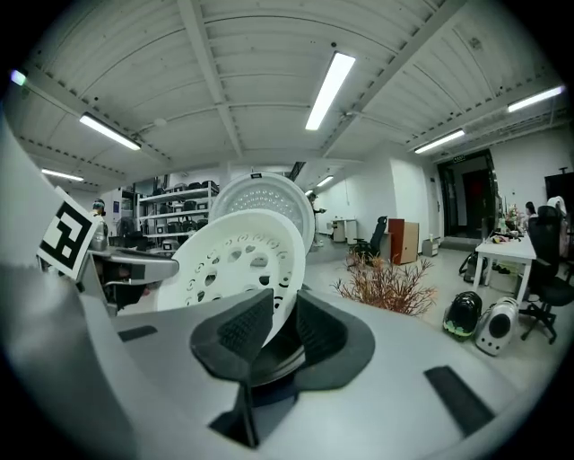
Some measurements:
Report the depth value at the point at (195, 175). Tell me briefly. Approximately 14.0 ft.
Say how far the point at (195, 175) is from the point at (250, 174). Tell me briefly. 17.6 ft
From where this photo was taken, how far away is the point at (349, 197)? Tell me briefly. Roughly 13.4 ft from the viewpoint.
Which sits in front relative to the camera, the point at (358, 199) or the point at (250, 174)? Tell me briefly. Pretty sure it's the point at (250, 174).
